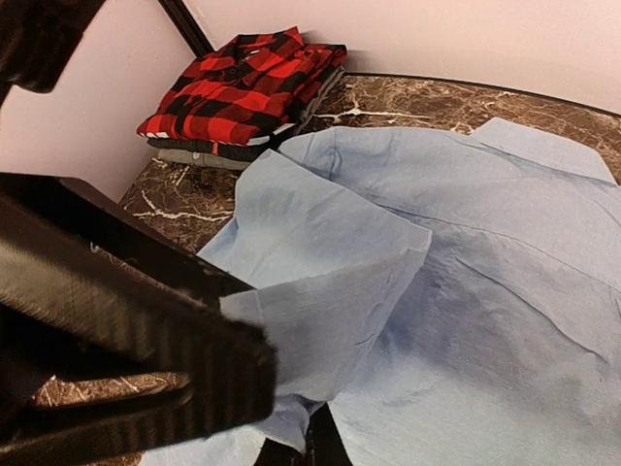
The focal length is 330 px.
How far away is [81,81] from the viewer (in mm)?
449

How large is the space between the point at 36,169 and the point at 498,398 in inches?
26.31

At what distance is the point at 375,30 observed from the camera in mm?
408

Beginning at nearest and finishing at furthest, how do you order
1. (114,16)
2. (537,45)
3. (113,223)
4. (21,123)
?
(113,223), (537,45), (21,123), (114,16)

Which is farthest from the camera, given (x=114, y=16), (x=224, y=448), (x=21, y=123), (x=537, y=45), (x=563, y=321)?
(x=114, y=16)

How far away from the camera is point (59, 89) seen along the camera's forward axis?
1.386 ft

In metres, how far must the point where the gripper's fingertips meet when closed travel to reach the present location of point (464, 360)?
0.170

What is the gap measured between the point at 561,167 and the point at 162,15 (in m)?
0.701

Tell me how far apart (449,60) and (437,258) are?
0.988ft

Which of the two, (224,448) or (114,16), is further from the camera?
(114,16)

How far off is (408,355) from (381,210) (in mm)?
128

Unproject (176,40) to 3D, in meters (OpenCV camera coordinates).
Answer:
(-0.258, -0.397, 0.571)

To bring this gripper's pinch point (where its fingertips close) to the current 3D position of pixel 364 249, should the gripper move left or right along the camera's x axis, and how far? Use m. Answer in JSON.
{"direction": "right", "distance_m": 0.053}

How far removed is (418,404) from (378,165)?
8.29 inches

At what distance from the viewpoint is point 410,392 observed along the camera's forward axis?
0.705 ft

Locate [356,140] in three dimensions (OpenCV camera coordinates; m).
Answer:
(0.053, -0.091, 0.313)

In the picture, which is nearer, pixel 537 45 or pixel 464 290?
pixel 464 290

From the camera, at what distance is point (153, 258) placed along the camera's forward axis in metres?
0.079

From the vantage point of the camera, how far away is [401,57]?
1.403 feet

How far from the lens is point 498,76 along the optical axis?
35.9 cm

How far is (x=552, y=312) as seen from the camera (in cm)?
20.2

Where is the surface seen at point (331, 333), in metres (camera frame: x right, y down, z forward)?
(0.008, 0.027, 0.086)

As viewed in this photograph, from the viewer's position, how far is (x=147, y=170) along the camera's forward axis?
1.796 ft

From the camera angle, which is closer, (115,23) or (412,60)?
(412,60)

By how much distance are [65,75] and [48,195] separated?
1.784 ft

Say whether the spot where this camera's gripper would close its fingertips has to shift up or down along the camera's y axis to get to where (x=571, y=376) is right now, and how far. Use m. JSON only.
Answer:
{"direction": "down", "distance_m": 0.053}

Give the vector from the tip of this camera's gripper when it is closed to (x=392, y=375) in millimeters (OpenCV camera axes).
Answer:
(67, 53, 132)
